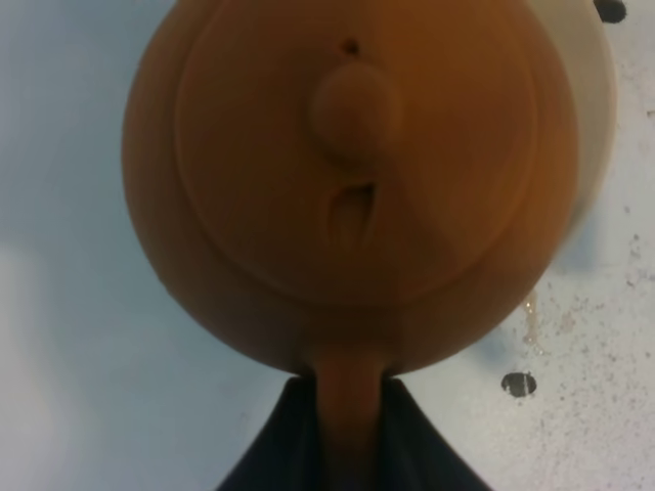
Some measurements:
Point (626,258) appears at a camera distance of 161 mm.
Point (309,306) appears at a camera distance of 101 mm.
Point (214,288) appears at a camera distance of 105 mm.
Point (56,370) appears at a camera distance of 178 mm.
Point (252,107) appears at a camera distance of 100 mm.
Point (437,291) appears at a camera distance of 101 mm.
